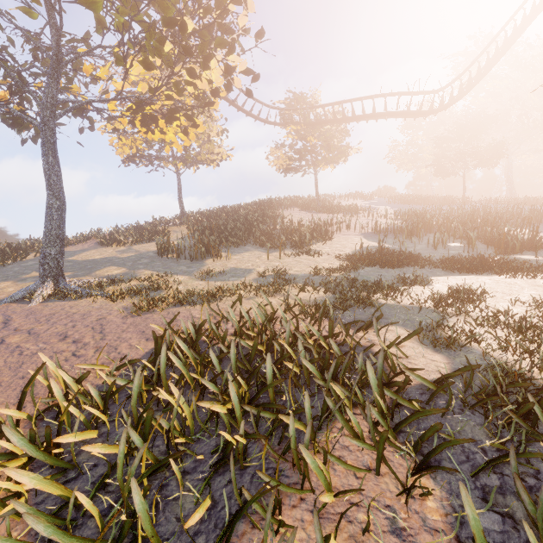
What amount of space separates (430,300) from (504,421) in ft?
15.2

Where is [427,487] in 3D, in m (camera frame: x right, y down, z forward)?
(1.43, 1.98, 2.53)

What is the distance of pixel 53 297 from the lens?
32.6 ft

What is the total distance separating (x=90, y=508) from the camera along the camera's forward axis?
2271mm

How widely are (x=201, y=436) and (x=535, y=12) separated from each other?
34.2m

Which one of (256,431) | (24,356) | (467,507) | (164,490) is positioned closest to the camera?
(467,507)

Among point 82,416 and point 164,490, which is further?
point 82,416

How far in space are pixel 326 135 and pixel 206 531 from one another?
95.2 feet

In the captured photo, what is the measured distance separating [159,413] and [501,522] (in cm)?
390

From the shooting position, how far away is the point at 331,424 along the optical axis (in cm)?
362

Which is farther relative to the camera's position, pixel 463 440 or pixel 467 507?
pixel 463 440

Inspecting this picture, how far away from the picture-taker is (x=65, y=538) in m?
2.08

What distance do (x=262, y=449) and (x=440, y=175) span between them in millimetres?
50250

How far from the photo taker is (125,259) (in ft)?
53.0

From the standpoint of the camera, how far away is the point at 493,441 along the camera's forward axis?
3.15 m

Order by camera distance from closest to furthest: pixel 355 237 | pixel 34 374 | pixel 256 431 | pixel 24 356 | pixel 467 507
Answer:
1. pixel 467 507
2. pixel 256 431
3. pixel 34 374
4. pixel 24 356
5. pixel 355 237

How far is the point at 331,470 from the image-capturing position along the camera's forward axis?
297 cm

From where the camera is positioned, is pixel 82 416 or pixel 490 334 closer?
pixel 82 416

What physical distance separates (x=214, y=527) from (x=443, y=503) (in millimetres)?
2126

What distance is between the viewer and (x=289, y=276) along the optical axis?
11.0 metres

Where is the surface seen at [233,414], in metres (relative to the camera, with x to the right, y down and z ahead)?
(-0.53, 1.97, 3.82)

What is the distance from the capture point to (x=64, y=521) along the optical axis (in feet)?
7.86

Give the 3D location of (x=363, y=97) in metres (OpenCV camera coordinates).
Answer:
(7.74, -14.61, 23.13)
